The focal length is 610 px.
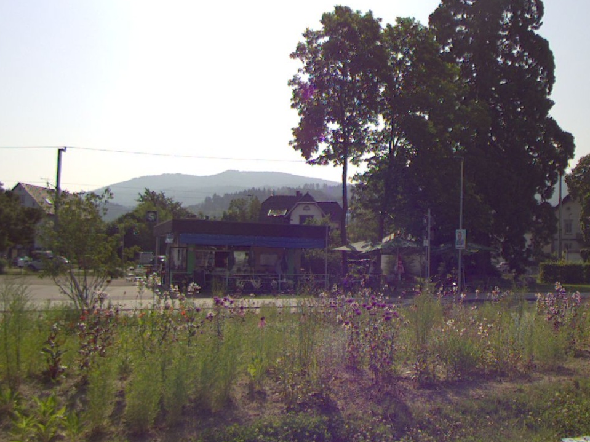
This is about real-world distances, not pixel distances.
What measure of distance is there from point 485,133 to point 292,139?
18.3 meters

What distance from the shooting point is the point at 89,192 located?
1323 cm

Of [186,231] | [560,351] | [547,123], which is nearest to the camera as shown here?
[560,351]

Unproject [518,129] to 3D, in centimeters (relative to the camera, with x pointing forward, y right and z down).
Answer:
(4349, 1644, -648)

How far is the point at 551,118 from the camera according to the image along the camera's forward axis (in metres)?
45.6

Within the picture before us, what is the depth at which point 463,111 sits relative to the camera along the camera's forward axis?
3685 cm

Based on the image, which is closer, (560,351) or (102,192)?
(560,351)

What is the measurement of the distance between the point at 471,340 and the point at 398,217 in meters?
31.7

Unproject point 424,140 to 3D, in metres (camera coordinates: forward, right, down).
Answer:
(34.82, 7.54, -4.51)

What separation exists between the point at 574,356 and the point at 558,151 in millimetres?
43786

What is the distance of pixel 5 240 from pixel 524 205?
139ft

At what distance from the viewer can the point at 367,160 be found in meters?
38.0

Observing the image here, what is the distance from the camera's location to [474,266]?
46.3 metres

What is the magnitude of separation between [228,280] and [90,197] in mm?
21593

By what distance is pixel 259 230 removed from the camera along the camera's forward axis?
32412mm

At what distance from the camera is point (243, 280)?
34.8 metres

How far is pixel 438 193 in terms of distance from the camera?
1325 inches

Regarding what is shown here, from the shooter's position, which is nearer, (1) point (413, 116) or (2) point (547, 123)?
(1) point (413, 116)

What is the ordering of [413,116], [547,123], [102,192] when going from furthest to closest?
[547,123] → [413,116] → [102,192]

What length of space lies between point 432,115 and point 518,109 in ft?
38.5

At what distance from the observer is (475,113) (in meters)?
37.0

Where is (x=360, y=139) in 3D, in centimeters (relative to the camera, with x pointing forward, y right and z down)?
(3843, 418, -500)

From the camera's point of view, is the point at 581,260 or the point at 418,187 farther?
the point at 581,260
